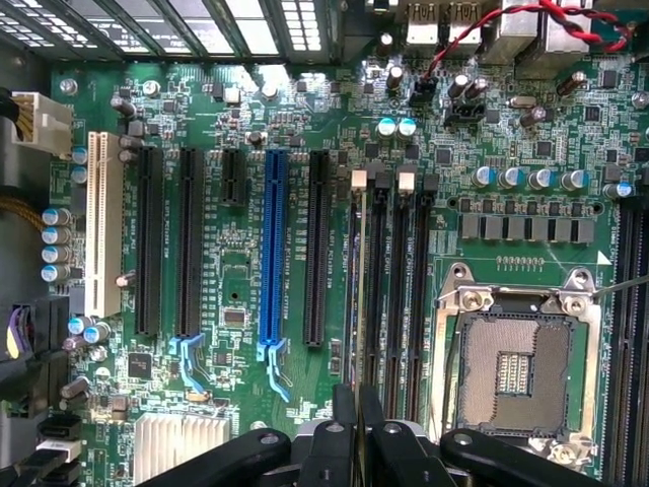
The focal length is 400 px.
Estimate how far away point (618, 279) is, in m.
0.18
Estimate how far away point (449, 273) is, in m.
0.19
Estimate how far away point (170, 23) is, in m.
0.16
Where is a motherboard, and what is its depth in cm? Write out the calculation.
Location: (282, 233)
Edge pixels: (44, 273), (615, 264)
Apparent size = sqrt((615 - 44)**2 + (273 - 264)**2) = 571 px
Physical size ~ 27.2 cm
Distance from the camera = focal length * physical size / apparent size = 400 * 27.2 / 571 = 19.1 cm
